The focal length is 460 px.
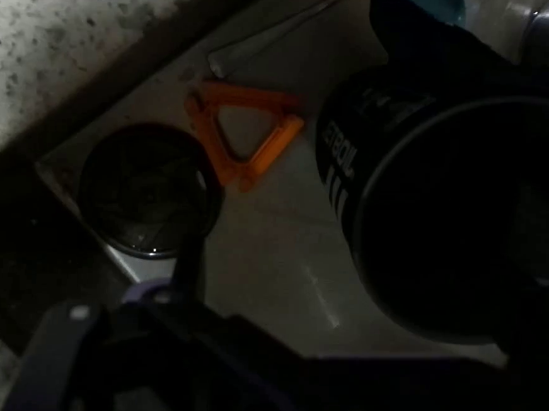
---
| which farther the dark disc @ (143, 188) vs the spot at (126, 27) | The dark disc @ (143, 188). |
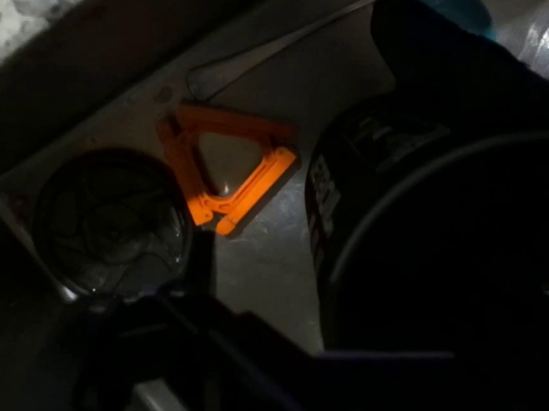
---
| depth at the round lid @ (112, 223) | 30.4 cm. |
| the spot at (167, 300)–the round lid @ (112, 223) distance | 20.8 cm. |
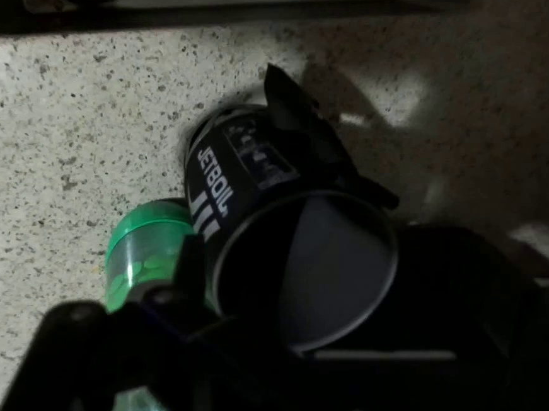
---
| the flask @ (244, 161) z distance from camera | 26.5 cm. |
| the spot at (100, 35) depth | 32.3 cm. |
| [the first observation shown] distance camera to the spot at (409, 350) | 42.0 cm. |
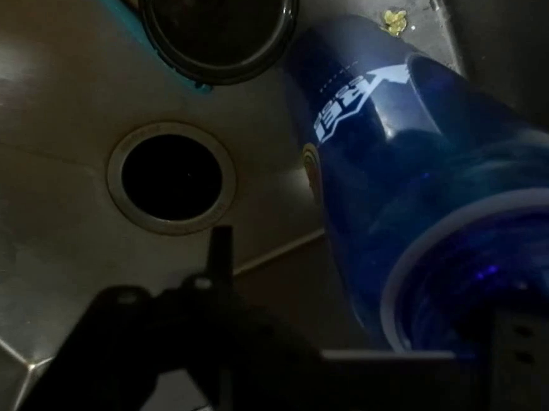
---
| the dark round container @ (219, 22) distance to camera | 33.5 cm. |
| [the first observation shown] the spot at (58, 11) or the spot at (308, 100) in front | The spot at (58, 11). |
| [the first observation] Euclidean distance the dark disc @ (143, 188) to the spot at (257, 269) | 11.6 cm. |
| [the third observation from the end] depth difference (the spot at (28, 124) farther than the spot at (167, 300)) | 10.3 cm. |
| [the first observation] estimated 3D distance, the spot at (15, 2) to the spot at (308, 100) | 21.7 cm. |
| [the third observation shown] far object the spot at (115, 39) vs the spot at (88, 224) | The spot at (88, 224). |
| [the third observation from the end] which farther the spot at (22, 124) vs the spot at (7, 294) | The spot at (7, 294). |
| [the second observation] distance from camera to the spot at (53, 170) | 30.4 cm. |
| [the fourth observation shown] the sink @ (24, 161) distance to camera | 38.5 cm. |
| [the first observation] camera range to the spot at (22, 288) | 27.1 cm. |
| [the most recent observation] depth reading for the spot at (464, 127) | 15.9 cm. |
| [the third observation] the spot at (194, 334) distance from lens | 9.4 cm. |
